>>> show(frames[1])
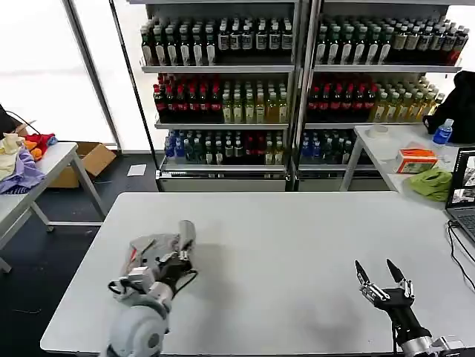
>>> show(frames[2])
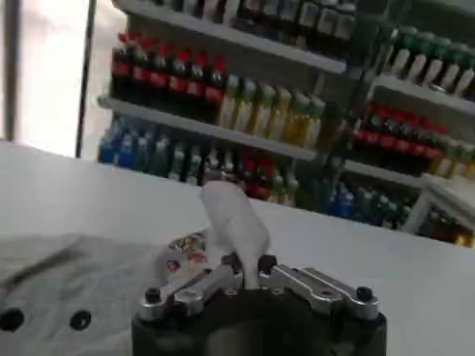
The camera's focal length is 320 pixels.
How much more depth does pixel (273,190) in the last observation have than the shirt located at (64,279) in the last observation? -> 109.7 cm
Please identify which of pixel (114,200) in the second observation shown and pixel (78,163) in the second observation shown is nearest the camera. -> pixel (114,200) in the second observation shown
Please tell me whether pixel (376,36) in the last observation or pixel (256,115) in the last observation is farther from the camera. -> pixel (256,115) in the last observation
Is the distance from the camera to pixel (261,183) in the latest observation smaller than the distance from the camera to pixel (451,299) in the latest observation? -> nope
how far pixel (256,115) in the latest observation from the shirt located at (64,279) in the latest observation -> 107.3 cm
